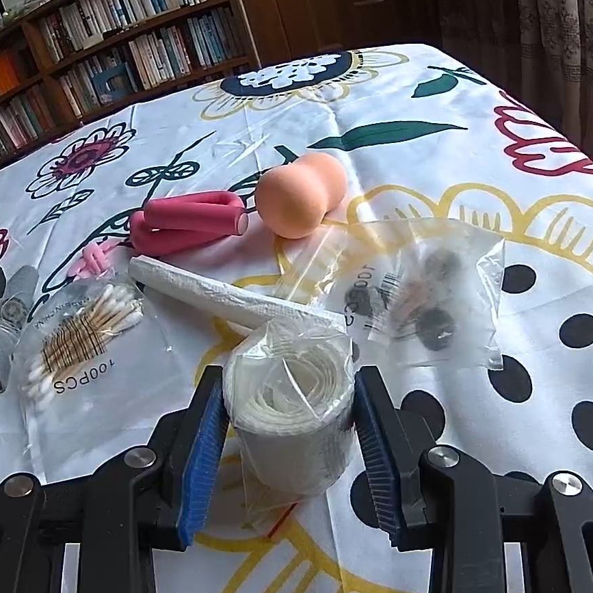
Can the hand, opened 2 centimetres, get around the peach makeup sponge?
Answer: No.
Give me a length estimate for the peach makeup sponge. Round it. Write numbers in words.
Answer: Five centimetres.
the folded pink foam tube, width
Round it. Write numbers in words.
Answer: Three centimetres.
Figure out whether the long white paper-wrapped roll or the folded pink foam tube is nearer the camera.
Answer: The long white paper-wrapped roll.
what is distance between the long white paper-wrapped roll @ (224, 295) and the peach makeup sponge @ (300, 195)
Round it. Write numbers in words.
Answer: Six centimetres.
